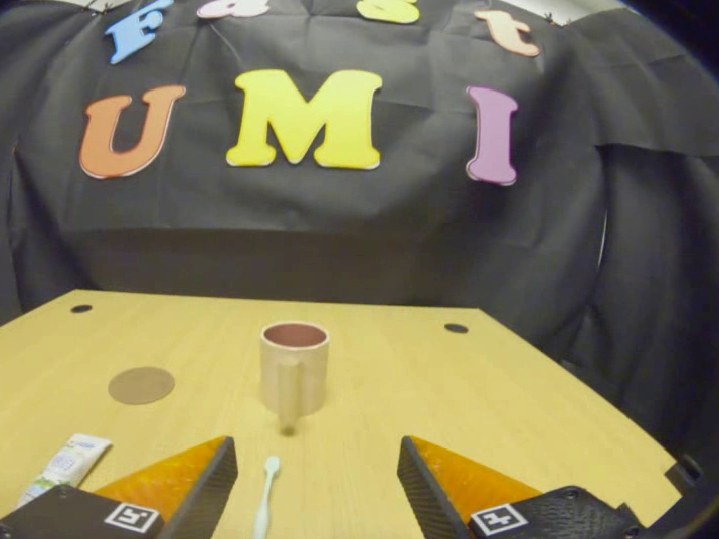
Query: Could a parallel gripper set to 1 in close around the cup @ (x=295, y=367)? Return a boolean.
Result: False
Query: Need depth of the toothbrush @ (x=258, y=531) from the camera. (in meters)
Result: 0.183 m.
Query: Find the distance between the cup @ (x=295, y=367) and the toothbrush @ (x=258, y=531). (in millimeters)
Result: 171 mm.
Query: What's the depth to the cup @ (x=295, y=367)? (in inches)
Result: 11.6 in.
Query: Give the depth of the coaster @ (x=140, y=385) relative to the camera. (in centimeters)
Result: 36.3 cm.
